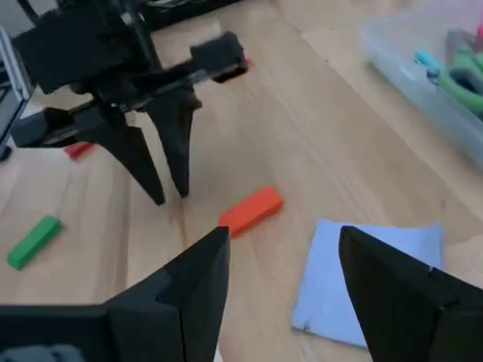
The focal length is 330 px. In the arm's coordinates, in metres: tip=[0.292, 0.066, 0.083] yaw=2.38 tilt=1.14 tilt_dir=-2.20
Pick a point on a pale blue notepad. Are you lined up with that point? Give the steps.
Pale blue notepad: at (324, 317)
Where the gripper would land if it went straight down: (319, 334)
Error right in the picture ≈ 0.004 m
Error up in the picture ≈ 0.009 m
Picture right, in the arm's axes = (cos(yaw), sin(yaw)) = (cos(2.38), sin(2.38)) = (-0.724, 0.690)
Picture up, in the arm's axes = (-sin(yaw), cos(yaw)) = (-0.690, -0.724)
Move = error right × picture right + error up × picture up = 0.004 × (-0.724, 0.690) + 0.009 × (-0.690, -0.724) = (-0.009, -0.004) m
New position = tip + move = (0.292, 0.066) + (-0.009, -0.004) = (0.283, 0.062) m
Length of the move = √((-0.009)² + (-0.004)²) = 0.010 m
Lined up (within 0.02 m)? 0.010 < 0.02, so yes
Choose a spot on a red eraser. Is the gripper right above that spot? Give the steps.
Red eraser: at (262, 204)
Where the gripper would land if it went straight down: (319, 334)
Error right in the picture ≈ -0.030 m
Error up in the picture ≈ 0.095 m
Picture right, in the arm's axes = (cos(yaw), sin(yaw)) = (cos(2.38), sin(2.38)) = (-0.724, 0.690)
Picture up, in the arm's axes = (-sin(yaw), cos(yaw)) = (-0.690, -0.724)
Move = error right × picture right + error up × picture up = -0.030 × (-0.724, 0.690) + 0.095 × (-0.690, -0.724) = (-0.044, -0.089) m
New position = tip + move = (0.292, 0.066) + (-0.044, -0.089) = (0.248, -0.023) m
Length of the move = √((-0.044)² + (-0.089)²) = 0.099 m
Lined up (within 0.02 m)? 0.099 ≥ 0.02, so no
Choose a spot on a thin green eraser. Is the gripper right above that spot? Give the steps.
Thin green eraser: at (46, 227)
Where the gripper would land if it went straight down: (319, 334)
Error right in the picture ≈ -0.222 m
Error up in the picture ≈ 0.104 m
Picture right, in the arm's axes = (cos(yaw), sin(yaw)) = (cos(2.38), sin(2.38)) = (-0.724, 0.690)
Picture up, in the arm's axes = (-sin(yaw), cos(yaw)) = (-0.690, -0.724)
Move = error right × picture right + error up × picture up = -0.222 × (-0.724, 0.690) + 0.104 × (-0.690, -0.724) = (0.089, -0.228) m
New position = tip + move = (0.292, 0.066) + (0.089, -0.228) = (0.381, -0.162) m
Length of the move = √(0.089² + (-0.228)²) = 0.245 m
Lined up (within 0.02 m)? 0.245 ≥ 0.02, so no
